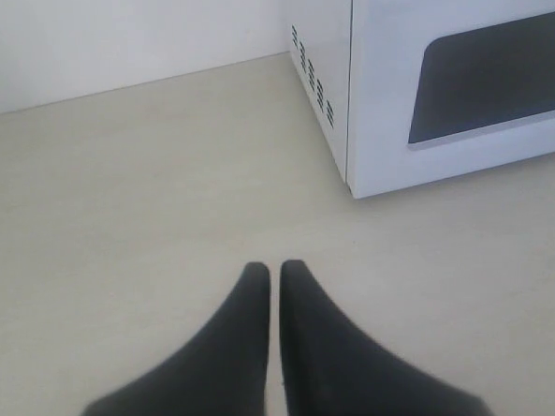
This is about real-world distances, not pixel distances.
[request] Measure the straight-line distance from the point at column 19, row 358 to the point at column 249, row 102. No need to be exact. Use a full sentence.
[reply] A string stretched from the point at column 19, row 358 to the point at column 249, row 102 would measure 39 cm.
[request] what is distance between the point at column 158, row 260 and the point at column 208, row 184
No need to be exact. Use a full sentence.
[reply] Between the point at column 158, row 260 and the point at column 208, row 184, the distance is 11 cm.
[request] Let me know the depth of the point at column 249, row 102. No need to be exact. Use a full sentence.
[reply] The estimated depth of the point at column 249, row 102 from the camera is 62 cm.
[request] How far away does the point at column 19, row 358 sit from the point where this was shot? No need to be exact. Use a full sentence.
[reply] Looking through the camera, the point at column 19, row 358 is about 43 cm away.
[request] What depth would a depth sensor at the camera report for the point at column 158, row 260? No need to be exact. Use a full sentence.
[reply] The point at column 158, row 260 has a depth from the camera of 48 cm.
[request] Estimate the real-world distance between the point at column 214, row 219 and the point at column 437, row 217. No need to be exact. Use a full sentence.
[reply] Taking depth into account, the point at column 214, row 219 and the point at column 437, row 217 are 24 cm apart.
[request] What depth does the camera see the point at column 208, row 184 at? No need to be exact. Use a full sentence.
[reply] The range from the camera to the point at column 208, row 184 is 54 cm.
[request] How far does the point at column 299, row 32 lie from the point of view of this shot? No need to be exact. Use a full sentence.
[reply] The point at column 299, row 32 lies at roughly 55 cm from the camera.
